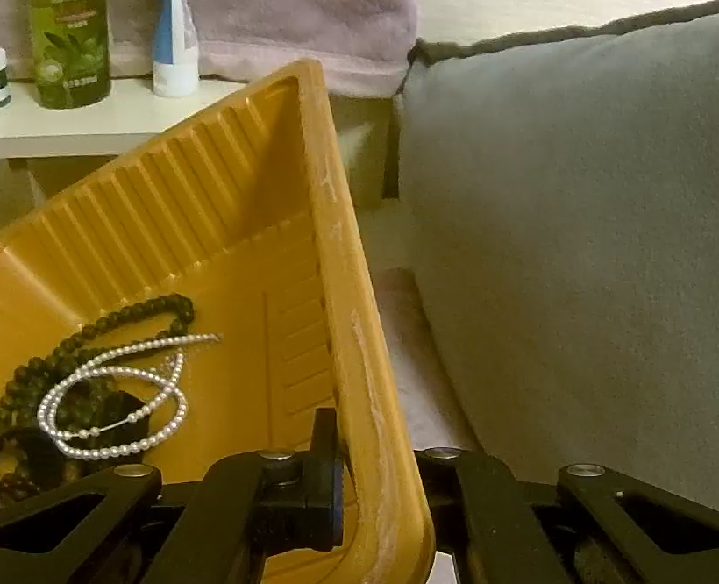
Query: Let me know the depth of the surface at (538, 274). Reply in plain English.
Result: The surface at (538, 274) sits about 9.9 in away.
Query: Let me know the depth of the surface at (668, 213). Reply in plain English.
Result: The surface at (668, 213) sits about 8.1 in away.
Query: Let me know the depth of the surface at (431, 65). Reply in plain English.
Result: The surface at (431, 65) sits about 15.3 in away.
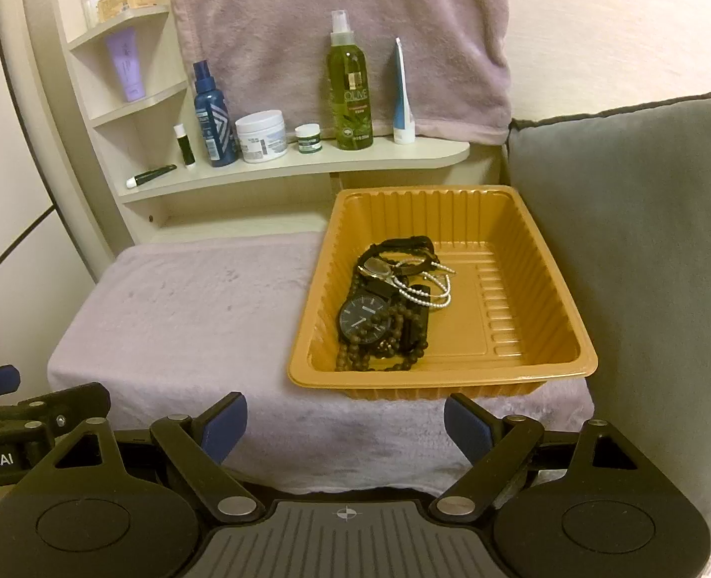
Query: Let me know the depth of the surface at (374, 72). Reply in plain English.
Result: The surface at (374, 72) sits about 16.3 in away.
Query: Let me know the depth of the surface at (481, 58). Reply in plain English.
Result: The surface at (481, 58) sits about 15.1 in away.
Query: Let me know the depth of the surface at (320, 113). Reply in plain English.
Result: The surface at (320, 113) sits about 18.1 in away.
